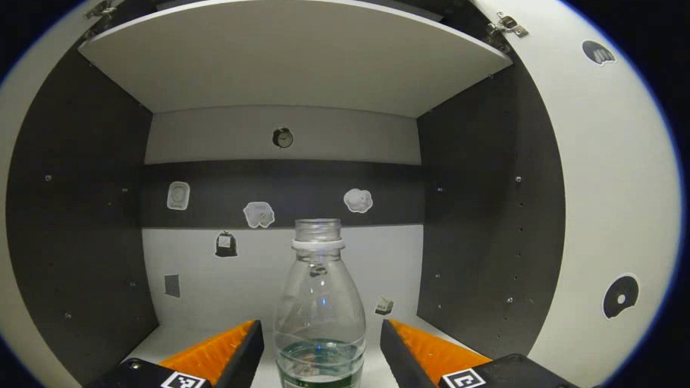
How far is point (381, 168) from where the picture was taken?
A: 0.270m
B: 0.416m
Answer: B
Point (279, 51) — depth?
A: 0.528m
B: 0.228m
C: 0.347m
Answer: B
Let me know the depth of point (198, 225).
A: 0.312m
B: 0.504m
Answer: A
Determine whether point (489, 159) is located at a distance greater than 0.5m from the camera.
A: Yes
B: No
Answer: B
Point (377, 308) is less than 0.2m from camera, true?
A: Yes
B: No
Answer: B
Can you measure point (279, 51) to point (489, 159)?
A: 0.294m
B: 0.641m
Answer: A
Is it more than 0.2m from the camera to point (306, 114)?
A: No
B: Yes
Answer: B
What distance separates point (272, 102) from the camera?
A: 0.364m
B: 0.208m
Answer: A
